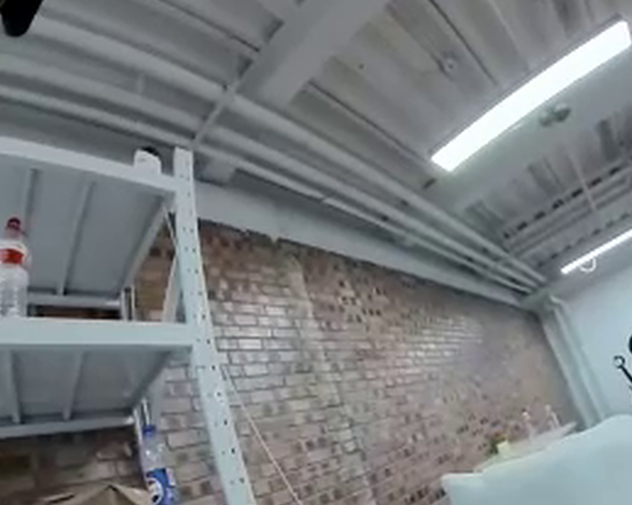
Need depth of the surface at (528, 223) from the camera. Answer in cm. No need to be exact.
378
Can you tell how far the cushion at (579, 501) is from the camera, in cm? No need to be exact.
31
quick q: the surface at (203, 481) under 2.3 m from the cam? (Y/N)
Y.
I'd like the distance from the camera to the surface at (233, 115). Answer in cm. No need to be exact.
192
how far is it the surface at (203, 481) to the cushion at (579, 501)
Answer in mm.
1227
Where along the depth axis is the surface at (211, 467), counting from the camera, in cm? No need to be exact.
121
